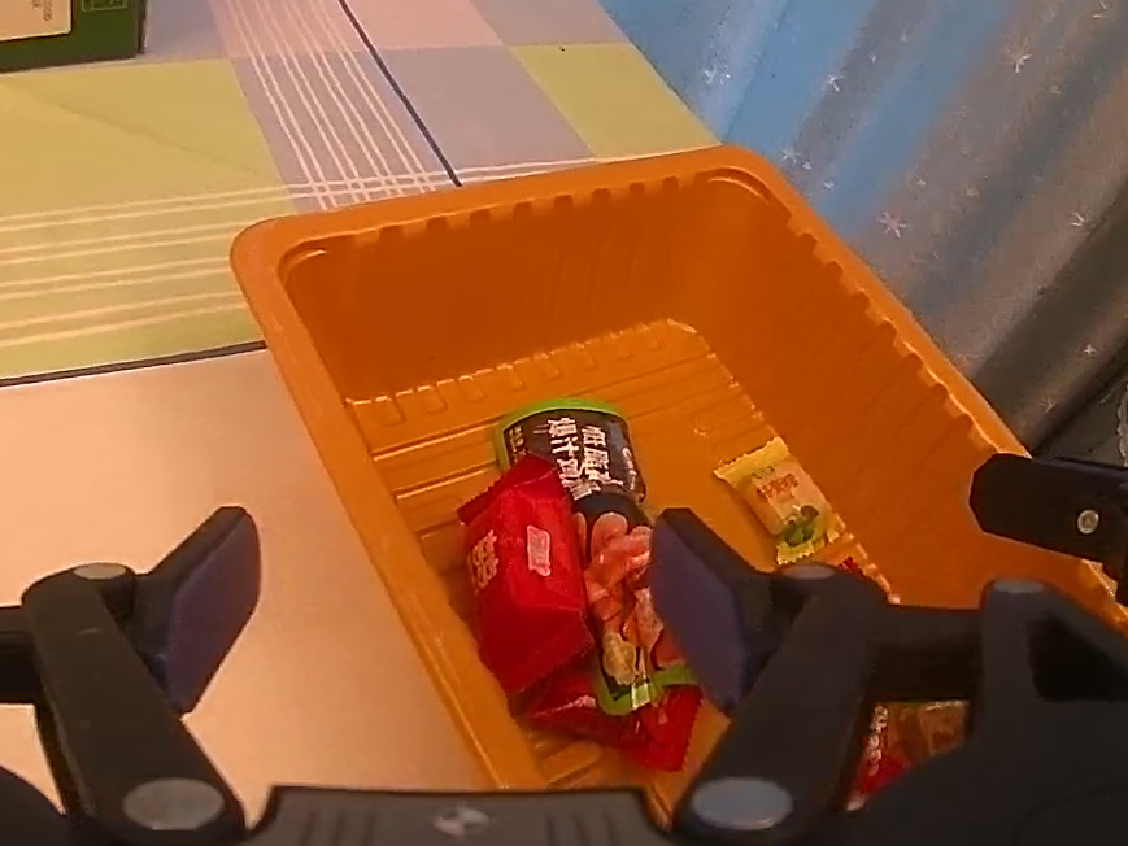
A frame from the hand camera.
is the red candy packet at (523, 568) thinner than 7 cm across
Yes

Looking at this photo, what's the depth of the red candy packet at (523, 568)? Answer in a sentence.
From where the picture was taken, the red candy packet at (523, 568) is about 25.0 cm away.

